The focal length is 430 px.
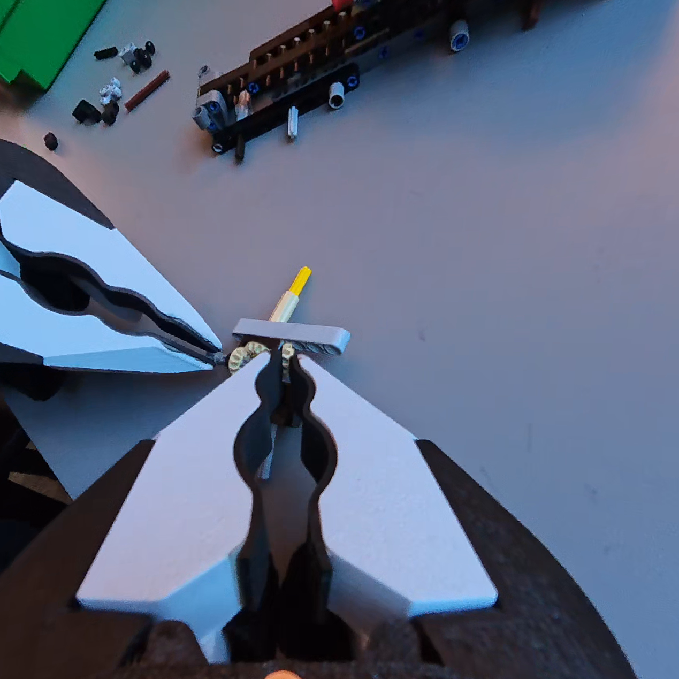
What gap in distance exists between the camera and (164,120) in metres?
0.303

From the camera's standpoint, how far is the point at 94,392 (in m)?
0.223

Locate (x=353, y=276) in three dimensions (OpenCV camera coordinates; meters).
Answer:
(0.004, -0.024, 0.187)

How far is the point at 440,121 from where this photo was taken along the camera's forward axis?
8.01 inches

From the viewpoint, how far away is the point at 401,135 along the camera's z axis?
20.9 cm

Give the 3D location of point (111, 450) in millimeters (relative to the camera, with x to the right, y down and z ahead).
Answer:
(-117, 57, 200)

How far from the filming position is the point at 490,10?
21.7cm

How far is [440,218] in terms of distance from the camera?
183 millimetres

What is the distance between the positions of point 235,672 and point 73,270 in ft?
0.564

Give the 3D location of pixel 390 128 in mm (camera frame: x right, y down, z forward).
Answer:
(20, -91, 214)

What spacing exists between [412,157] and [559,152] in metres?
0.055

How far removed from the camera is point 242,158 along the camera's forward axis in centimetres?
24.5

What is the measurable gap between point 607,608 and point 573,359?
6.9 centimetres

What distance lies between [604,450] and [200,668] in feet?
0.399

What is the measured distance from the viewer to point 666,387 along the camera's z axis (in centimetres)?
12.9

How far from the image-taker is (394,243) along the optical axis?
18.6 cm
